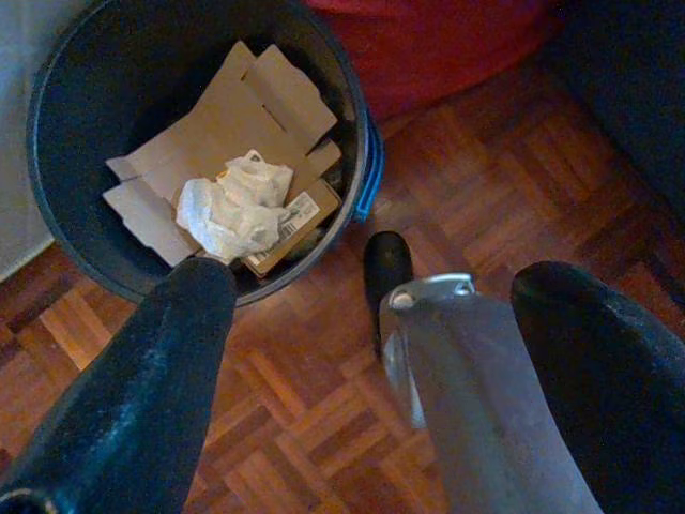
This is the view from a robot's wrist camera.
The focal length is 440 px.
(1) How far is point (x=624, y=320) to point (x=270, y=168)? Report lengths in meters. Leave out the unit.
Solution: 0.437
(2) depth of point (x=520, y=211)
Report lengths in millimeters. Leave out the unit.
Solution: 614
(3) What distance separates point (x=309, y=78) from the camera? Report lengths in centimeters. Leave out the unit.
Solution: 41.1
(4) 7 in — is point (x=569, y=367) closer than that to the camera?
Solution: yes
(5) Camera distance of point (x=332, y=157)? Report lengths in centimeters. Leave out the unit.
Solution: 42.9
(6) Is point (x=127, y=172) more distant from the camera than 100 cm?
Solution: no
